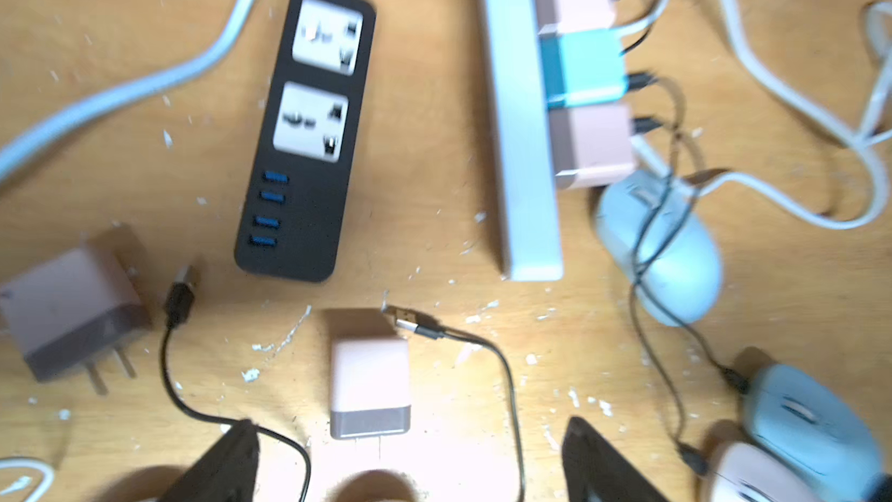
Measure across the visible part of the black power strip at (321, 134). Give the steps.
Actual span ≈ 4.7 cm
Edge pixels: (262, 124), (354, 140)
Apparent span = √((354 - 262)² + (140 - 124)²) = 93 px
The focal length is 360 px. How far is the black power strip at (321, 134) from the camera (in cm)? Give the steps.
Distance from the camera = focal length · actual span / apparent span = 360 · 4.7 / 93 = 18.2 cm
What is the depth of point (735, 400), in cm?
26.4
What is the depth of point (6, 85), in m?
0.186
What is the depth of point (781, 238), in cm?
29.9
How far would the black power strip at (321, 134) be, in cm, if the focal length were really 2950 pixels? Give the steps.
Distance from the camera = focal length · actual span / apparent span = 2950 · 4.7 / 93 = 149.1 cm
